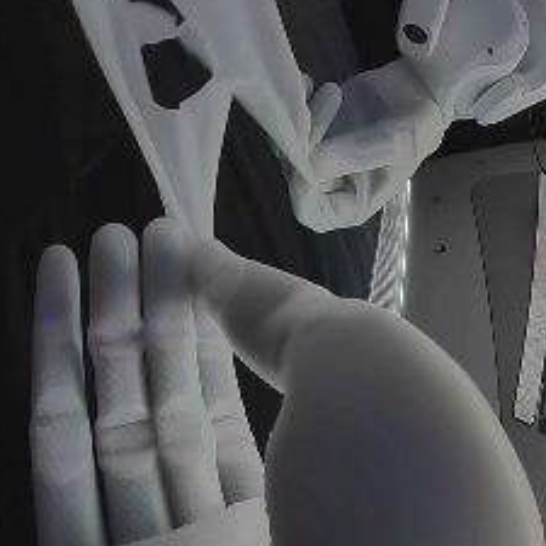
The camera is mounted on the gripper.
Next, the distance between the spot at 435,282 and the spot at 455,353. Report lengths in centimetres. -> 50.4 centimetres
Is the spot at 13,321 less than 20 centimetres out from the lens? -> no
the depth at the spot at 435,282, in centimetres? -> 205.2 centimetres
